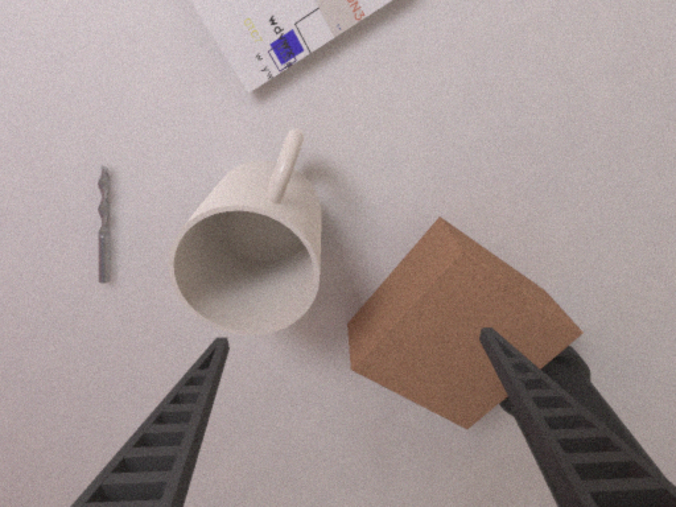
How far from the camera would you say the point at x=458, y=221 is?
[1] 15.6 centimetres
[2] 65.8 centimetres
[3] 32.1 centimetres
3
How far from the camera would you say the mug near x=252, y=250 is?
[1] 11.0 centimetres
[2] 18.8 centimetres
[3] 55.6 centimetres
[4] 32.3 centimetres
4
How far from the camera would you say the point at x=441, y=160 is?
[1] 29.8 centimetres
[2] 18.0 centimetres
1
